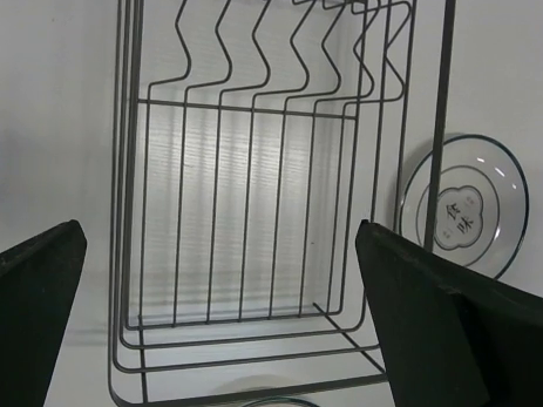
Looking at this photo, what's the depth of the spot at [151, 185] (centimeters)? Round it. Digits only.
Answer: 39
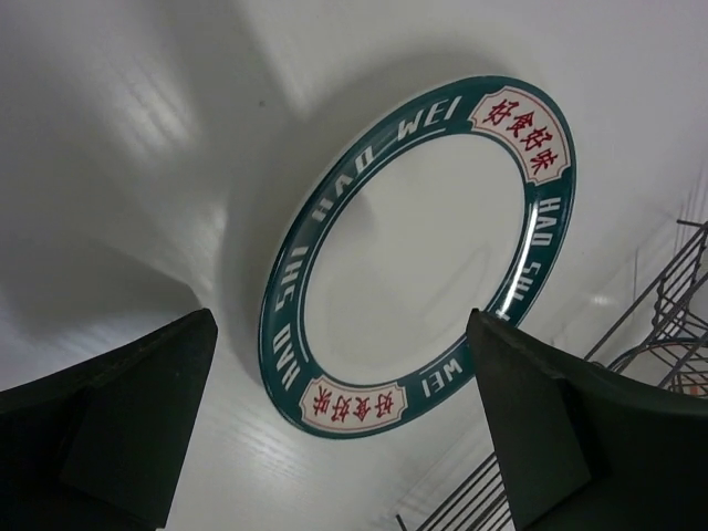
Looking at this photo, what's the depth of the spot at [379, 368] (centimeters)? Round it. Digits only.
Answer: 22
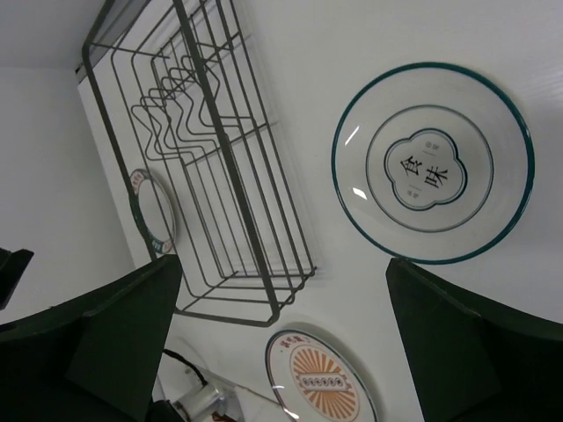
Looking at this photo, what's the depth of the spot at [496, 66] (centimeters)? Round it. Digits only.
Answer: 26
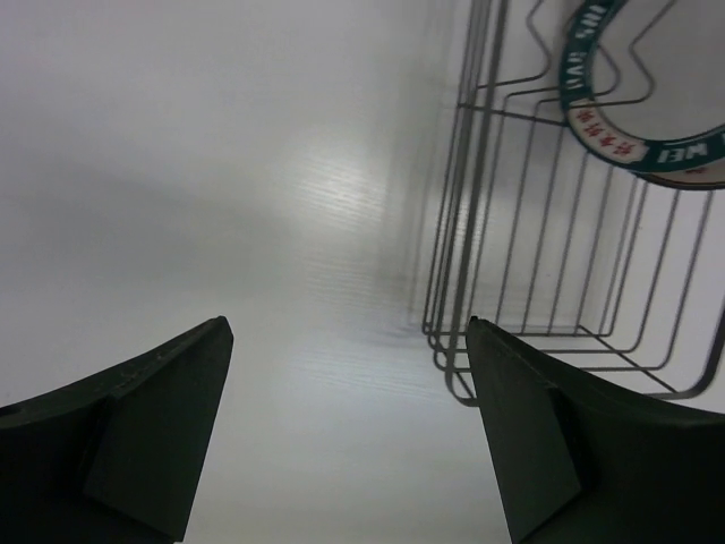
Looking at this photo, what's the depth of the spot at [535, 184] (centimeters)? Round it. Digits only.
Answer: 40
